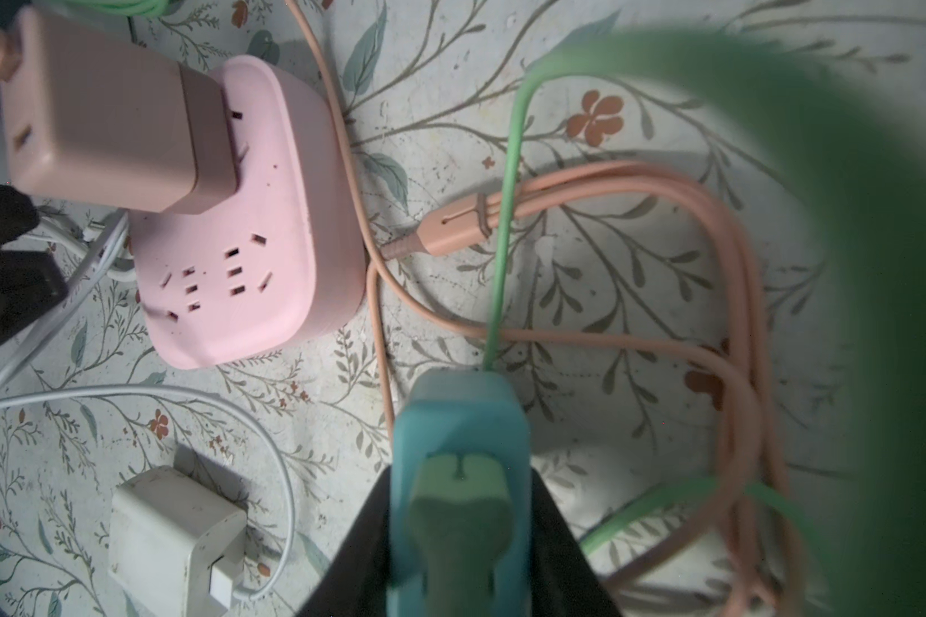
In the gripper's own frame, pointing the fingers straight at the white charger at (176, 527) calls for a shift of 12.1 cm to the left and 7.6 cm down.
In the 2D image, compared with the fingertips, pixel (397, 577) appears lower.
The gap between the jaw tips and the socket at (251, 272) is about 9.4 cm.
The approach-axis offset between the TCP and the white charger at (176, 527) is 3.8 cm.
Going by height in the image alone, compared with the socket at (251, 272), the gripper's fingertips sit lower.
